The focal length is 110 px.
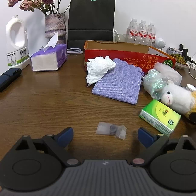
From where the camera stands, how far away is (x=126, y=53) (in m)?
0.313

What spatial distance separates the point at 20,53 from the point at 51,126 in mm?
364

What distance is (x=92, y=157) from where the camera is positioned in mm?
130

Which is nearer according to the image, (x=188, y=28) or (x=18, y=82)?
(x=18, y=82)

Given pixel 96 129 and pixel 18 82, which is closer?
pixel 96 129

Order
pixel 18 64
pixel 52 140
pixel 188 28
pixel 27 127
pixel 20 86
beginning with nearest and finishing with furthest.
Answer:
pixel 52 140 → pixel 27 127 → pixel 20 86 → pixel 18 64 → pixel 188 28

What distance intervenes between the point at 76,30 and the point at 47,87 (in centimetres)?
43.9

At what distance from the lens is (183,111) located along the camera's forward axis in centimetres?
17.2

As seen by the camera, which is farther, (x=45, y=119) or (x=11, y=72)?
(x=11, y=72)

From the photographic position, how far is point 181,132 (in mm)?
156

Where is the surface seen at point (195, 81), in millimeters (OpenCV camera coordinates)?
(439, -80, 364)

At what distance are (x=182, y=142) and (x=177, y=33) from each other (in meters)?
0.933

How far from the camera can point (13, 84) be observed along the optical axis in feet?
0.928

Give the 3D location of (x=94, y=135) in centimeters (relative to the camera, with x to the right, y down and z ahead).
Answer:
(-0.6, 5.5, 15.8)

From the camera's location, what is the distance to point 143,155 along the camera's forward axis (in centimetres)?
6.4

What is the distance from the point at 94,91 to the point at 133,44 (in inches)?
16.00

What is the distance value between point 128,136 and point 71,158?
0.379ft

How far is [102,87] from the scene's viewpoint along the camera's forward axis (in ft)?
0.798

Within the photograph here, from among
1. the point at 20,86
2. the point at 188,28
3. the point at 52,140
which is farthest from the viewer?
the point at 188,28

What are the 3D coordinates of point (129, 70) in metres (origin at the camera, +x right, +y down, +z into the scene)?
(0.080, -0.072, 0.279)

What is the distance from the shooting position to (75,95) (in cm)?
23.9

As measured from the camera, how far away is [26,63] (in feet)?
1.344

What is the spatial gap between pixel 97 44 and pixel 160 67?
331 millimetres
